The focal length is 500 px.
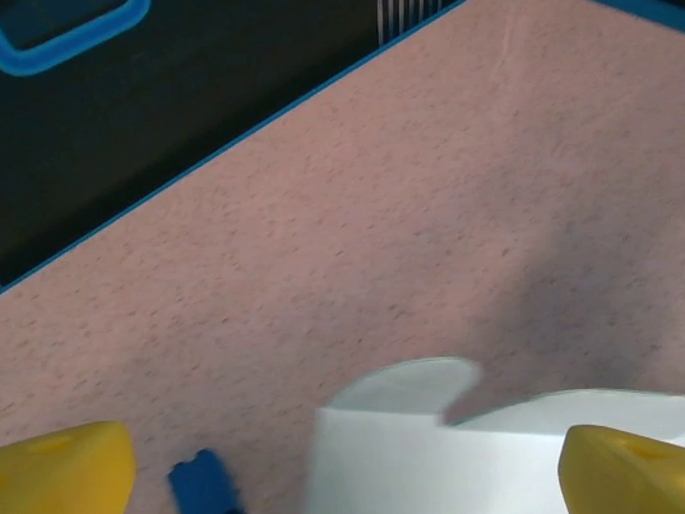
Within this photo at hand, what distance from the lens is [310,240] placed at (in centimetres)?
44.2

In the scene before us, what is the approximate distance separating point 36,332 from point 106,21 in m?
0.260

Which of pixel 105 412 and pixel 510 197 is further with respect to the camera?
pixel 510 197

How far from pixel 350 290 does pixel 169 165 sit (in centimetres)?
24.7

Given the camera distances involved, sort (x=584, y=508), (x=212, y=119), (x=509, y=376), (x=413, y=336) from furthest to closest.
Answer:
(x=212, y=119) > (x=413, y=336) > (x=509, y=376) > (x=584, y=508)

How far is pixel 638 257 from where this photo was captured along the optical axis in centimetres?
40.5

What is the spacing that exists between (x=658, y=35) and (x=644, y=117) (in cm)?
15.7

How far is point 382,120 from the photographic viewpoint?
1.737 ft

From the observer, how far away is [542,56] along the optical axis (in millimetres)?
576

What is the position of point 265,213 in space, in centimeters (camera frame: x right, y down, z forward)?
(-7.1, -4.0, 46.4)

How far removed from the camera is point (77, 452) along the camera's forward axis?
0.076 m

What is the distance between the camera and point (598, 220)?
0.431 metres

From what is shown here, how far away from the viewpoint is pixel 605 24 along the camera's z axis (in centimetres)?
60.3

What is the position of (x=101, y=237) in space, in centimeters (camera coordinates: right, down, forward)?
(-22.6, -1.8, 46.1)

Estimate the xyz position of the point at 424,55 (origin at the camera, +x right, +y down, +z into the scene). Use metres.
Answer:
(0.097, -0.240, 0.594)

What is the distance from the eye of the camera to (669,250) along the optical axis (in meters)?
0.407

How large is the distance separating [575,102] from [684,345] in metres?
0.280

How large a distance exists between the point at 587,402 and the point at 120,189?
46.6 centimetres

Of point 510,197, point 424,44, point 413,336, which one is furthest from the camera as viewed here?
point 424,44

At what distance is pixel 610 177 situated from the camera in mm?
459

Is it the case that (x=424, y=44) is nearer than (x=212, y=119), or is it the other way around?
(x=212, y=119)

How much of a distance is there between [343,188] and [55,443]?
41.1 cm

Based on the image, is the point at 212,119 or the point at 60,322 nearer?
the point at 60,322
